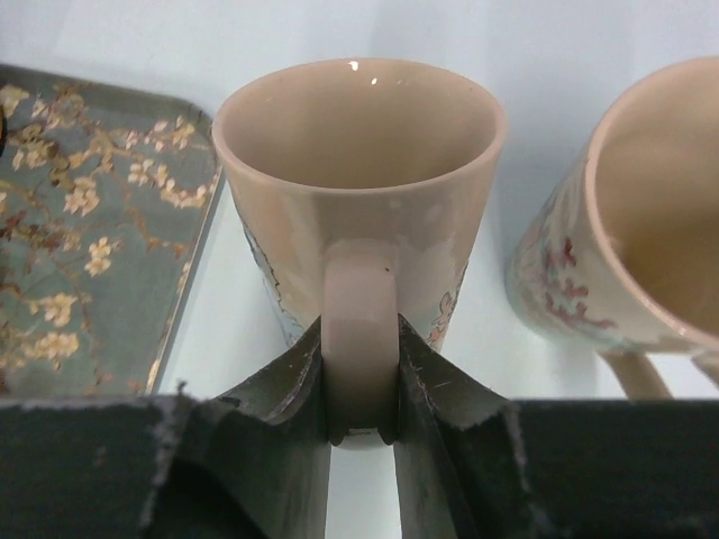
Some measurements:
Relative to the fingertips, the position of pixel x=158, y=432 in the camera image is lower.
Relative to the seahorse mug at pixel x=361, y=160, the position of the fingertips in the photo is lower.
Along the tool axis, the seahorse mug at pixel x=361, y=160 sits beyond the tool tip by 72 mm.
